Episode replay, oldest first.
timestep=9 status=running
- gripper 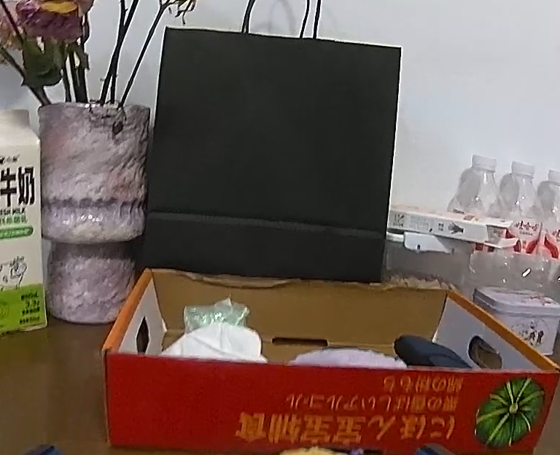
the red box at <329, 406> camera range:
13.4 inches
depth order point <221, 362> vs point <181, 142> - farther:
point <181, 142>
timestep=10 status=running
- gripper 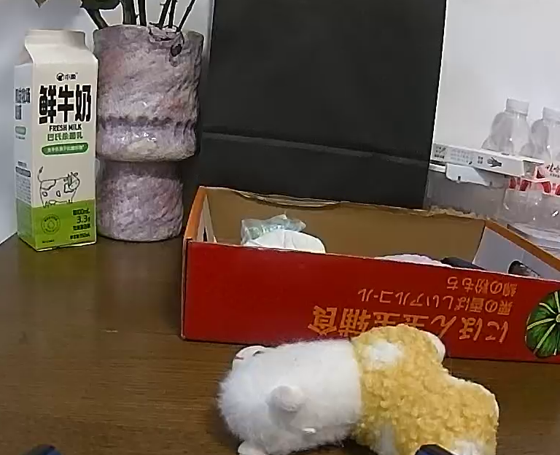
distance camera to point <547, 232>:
25.8 inches
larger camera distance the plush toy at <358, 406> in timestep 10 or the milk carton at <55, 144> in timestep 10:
the milk carton
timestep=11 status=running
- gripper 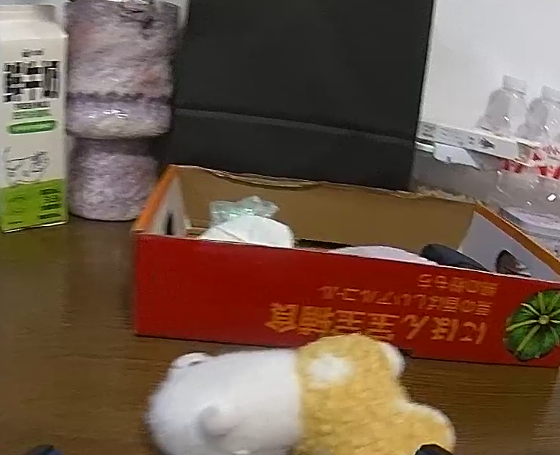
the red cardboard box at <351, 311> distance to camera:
13.7 inches
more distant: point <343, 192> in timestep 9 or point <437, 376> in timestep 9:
point <343, 192> in timestep 9
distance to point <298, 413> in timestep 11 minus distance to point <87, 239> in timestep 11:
-11.4 inches
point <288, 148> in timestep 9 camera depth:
22.4 inches
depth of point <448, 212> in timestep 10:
23.6 inches
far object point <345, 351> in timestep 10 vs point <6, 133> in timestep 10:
point <6, 133> in timestep 10
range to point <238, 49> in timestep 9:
21.9 inches
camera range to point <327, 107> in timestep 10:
23.2 inches
